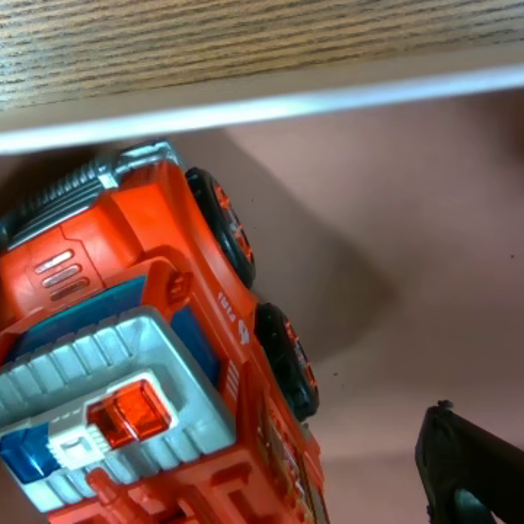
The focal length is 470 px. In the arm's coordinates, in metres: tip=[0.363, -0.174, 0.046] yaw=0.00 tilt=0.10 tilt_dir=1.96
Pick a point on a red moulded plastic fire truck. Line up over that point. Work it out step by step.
Red moulded plastic fire truck: pixel (146, 398)
Going straight down, the gripper lands at: (189, 430)
Gap right in the picture ~ -0.006 m
Gap up in the picture ~ 0.018 m
Picture right, in the arm's axes = (cos(yaw), sin(yaw)) = (cos(0.00), sin(0.00)) = (1.000, 0.000)
Picture up, in the arm's axes = (-sin(yaw), cos(yaw)) = (0.000, 1.000)
Move = gap right * picture right + gap up * picture up = -0.006 * (1.000, 0.000) + 0.018 * (0.000, 1.000) = (-0.006, 0.018) m
Goal = tip + move = (0.363, -0.174) + (-0.006, 0.018) = (0.357, -0.156) m
Distance to move = sqrt((-0.006)**2 + 0.018**2) = 0.019 m
Lined up before the move (within 0.02 m)? 0.019 < 0.02, so yes
